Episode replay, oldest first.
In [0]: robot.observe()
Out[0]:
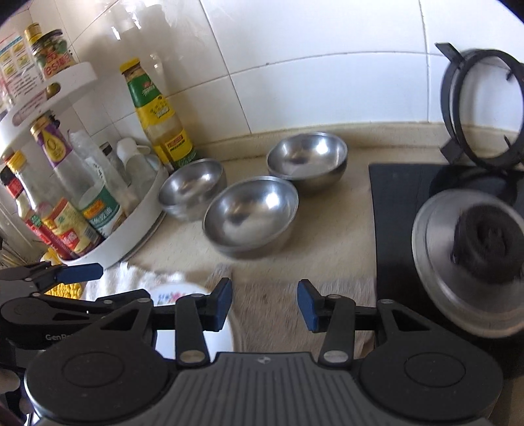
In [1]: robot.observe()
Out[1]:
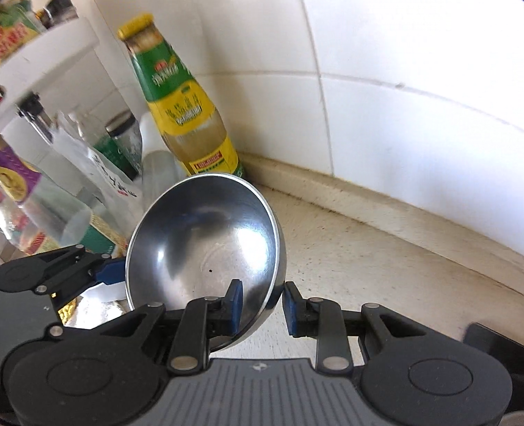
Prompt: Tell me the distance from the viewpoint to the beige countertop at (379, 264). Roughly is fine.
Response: 25 centimetres

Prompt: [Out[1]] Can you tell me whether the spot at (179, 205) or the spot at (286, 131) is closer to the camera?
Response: The spot at (179, 205)

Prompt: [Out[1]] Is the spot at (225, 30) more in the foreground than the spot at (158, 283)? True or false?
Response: False

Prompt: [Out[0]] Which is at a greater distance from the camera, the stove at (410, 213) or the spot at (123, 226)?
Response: The spot at (123, 226)

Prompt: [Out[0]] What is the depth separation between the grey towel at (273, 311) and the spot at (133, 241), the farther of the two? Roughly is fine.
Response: 12 centimetres

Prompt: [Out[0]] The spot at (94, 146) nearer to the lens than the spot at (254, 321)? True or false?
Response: False

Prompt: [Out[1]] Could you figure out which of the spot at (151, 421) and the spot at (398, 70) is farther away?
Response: The spot at (398, 70)

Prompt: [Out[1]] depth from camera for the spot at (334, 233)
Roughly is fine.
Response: 28 centimetres

